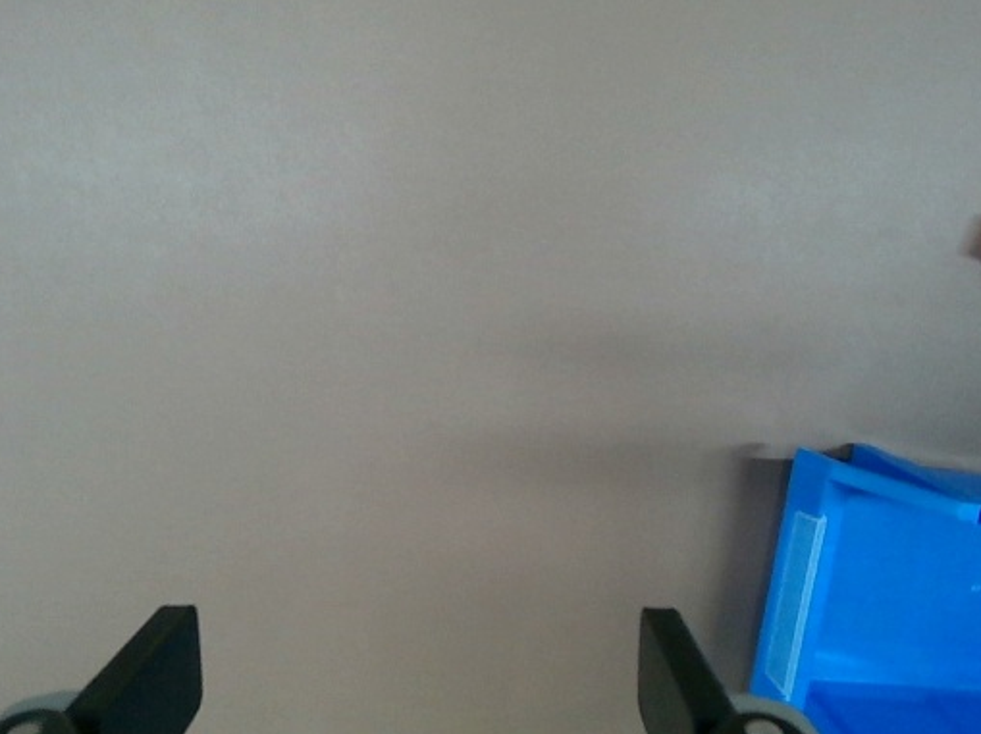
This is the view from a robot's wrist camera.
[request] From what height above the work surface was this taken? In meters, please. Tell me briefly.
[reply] The lens's height over the work surface is 0.603 m.
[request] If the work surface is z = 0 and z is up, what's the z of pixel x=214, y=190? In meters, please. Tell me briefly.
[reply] Measured up from the work surface, pixel x=214, y=190 is at 0.000 m.
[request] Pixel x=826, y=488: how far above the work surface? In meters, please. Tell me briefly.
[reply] Relative to the work surface, the height of pixel x=826, y=488 is 0.064 m.
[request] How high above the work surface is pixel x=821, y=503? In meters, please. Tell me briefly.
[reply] Measured up from the work surface, pixel x=821, y=503 is at 0.063 m.
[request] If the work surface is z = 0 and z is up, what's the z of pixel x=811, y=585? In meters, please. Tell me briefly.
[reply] Measured up from the work surface, pixel x=811, y=585 is at 0.067 m.
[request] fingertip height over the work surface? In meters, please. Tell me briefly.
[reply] To bring its tips level with the work surface, the hand must descend 0.451 m.
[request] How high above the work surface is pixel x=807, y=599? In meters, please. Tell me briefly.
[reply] Measured up from the work surface, pixel x=807, y=599 is at 0.066 m.
